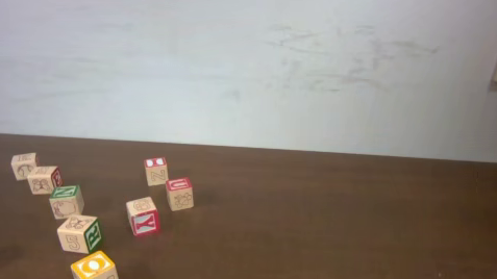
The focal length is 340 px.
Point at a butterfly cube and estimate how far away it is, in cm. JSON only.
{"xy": [142, 209], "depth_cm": 38.8}
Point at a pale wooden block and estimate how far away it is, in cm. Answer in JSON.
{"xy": [93, 270], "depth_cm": 30.3}
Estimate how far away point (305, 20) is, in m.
0.522
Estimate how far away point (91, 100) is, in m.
0.620
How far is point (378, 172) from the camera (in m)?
0.564
